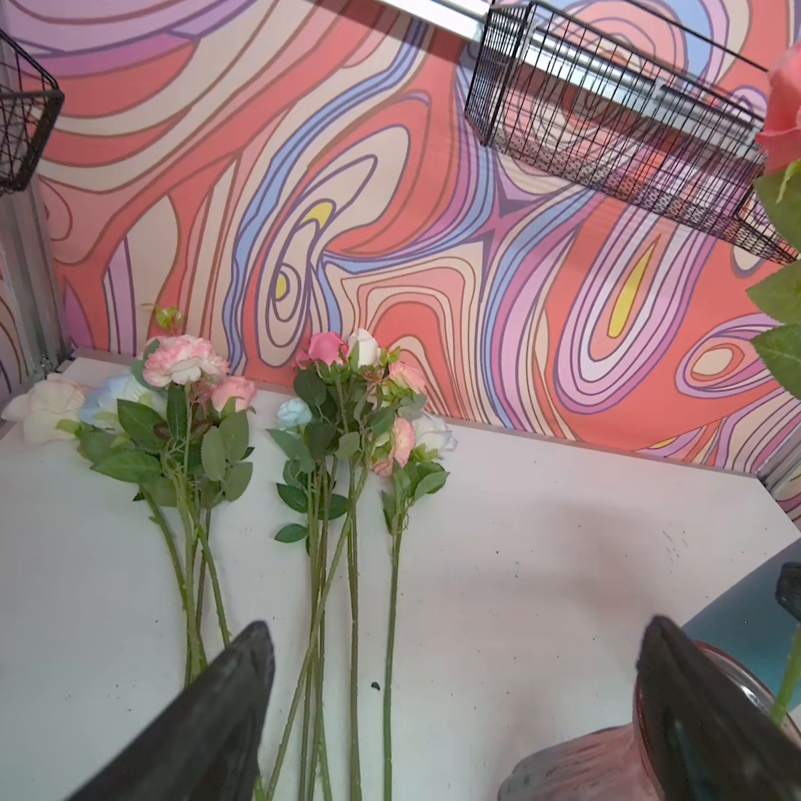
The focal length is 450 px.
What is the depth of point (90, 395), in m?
0.443
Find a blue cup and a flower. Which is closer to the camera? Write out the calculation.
Blue cup: pixel (740, 624), depth ≈ 38.9 cm
Flower: pixel (184, 357), depth ≈ 45.9 cm
Depths: 38.9 < 45.9
Closer: blue cup
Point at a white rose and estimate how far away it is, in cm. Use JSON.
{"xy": [362, 343], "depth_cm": 59.2}
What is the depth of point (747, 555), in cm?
66.9
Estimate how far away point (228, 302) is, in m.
0.582
